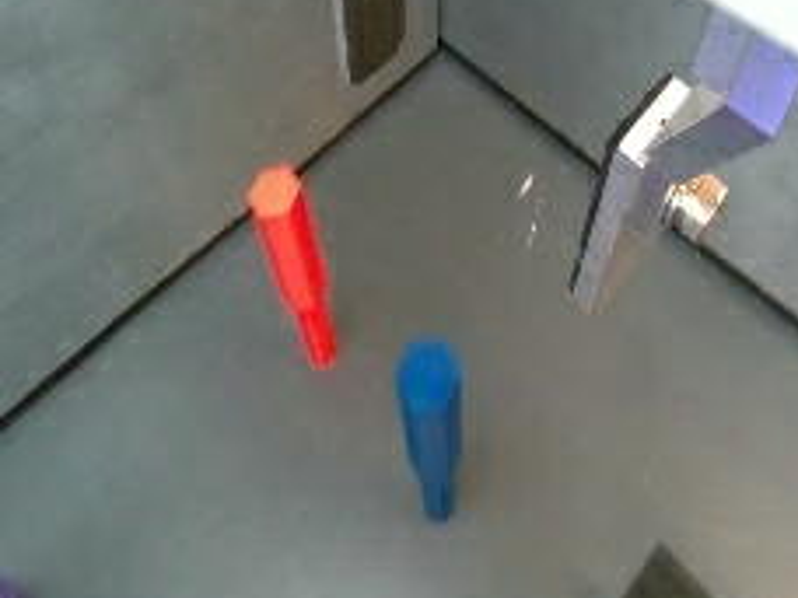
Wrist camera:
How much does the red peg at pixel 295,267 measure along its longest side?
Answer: About 103 millimetres.
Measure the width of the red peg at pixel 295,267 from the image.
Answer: About 22 millimetres.
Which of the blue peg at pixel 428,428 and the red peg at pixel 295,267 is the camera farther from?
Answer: The red peg.
